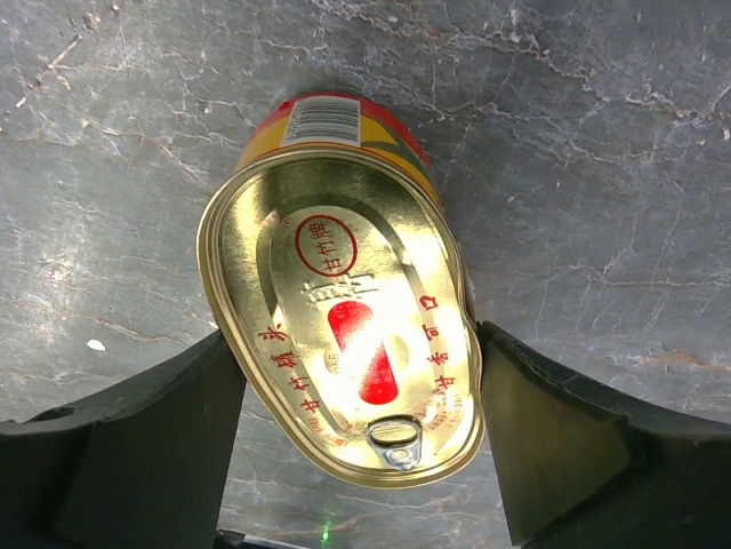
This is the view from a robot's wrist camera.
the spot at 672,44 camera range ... 12.1 cm
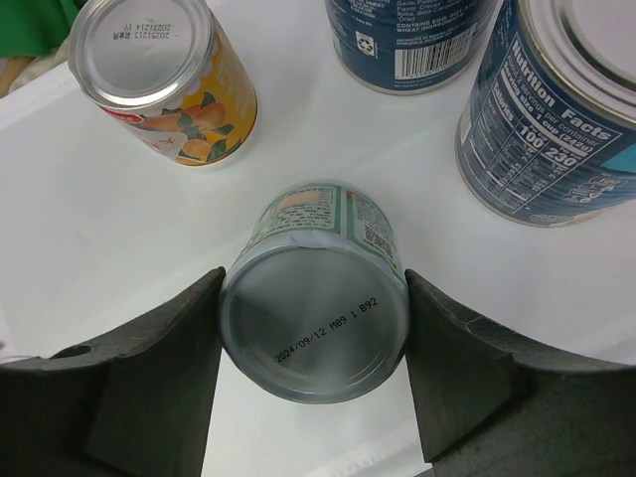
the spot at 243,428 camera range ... 19.4 cm
